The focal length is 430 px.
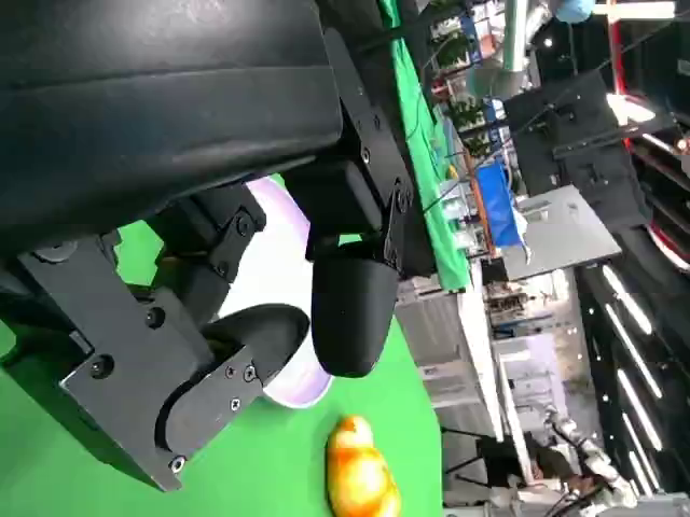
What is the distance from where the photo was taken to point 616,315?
12.273ft

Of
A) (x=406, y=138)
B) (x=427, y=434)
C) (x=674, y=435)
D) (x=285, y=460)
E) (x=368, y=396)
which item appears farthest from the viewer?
(x=674, y=435)

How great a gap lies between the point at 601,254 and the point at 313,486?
1380 mm

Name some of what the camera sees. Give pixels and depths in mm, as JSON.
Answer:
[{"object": "plate", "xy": [288, 233], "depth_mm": 414}]

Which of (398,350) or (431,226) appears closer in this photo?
(398,350)

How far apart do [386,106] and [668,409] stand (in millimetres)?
3851

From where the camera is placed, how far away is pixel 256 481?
0.284 m

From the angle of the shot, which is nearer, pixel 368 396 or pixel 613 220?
pixel 368 396

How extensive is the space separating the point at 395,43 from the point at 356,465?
81.1 centimetres

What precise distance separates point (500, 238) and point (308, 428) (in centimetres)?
96.8

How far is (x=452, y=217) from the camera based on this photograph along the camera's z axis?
1150 millimetres

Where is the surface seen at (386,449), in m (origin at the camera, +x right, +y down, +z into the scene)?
(0.043, 0.230, 0.511)

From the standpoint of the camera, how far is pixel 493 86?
166.0 cm

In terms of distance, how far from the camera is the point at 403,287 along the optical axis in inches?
48.31

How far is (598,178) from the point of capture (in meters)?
2.287

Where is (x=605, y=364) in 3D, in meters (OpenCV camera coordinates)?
(2.315, 0.956, 3.828)

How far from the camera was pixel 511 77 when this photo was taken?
5.193ft

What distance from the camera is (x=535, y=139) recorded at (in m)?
2.454
